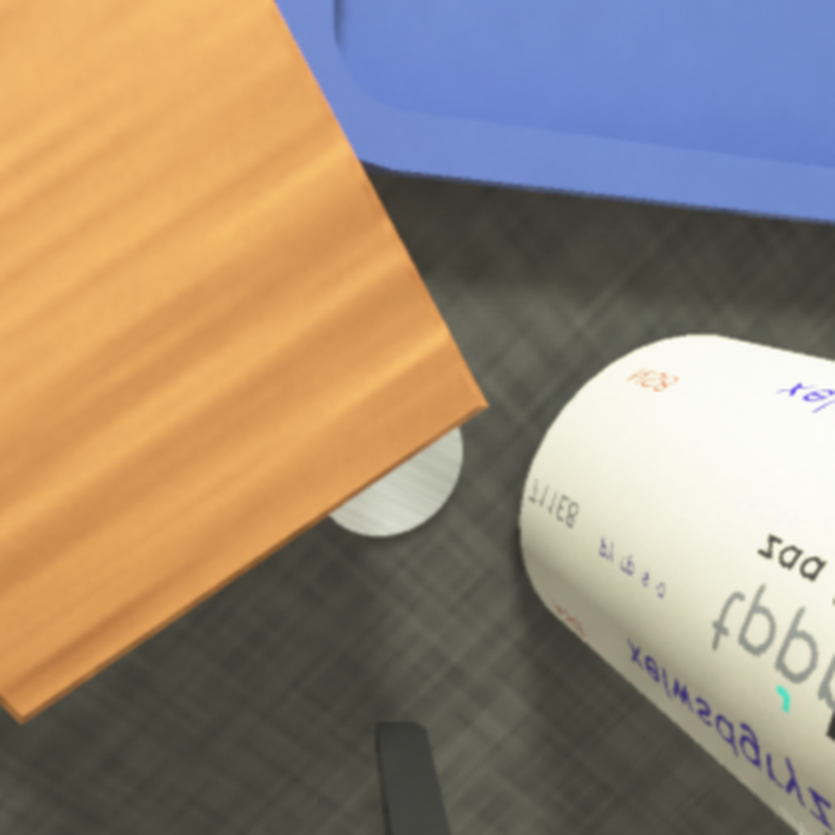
[INFO] the block located at column 34, row 286 up/down from approach axis (gripper frame): Up by 7.4 cm.
[INFO] left or right from the fingertips to the spot at pixel column 640, row 741: Right.
[INFO] jaws-to-spot at pixel column 619, row 444 translation: Right by 6.6 cm, then up by 4.0 cm, then forward by 1.3 cm.
[INFO] the spot at pixel column 640, row 741 vert. offset from the gripper axis, wrist cam: Down by 3.1 cm.
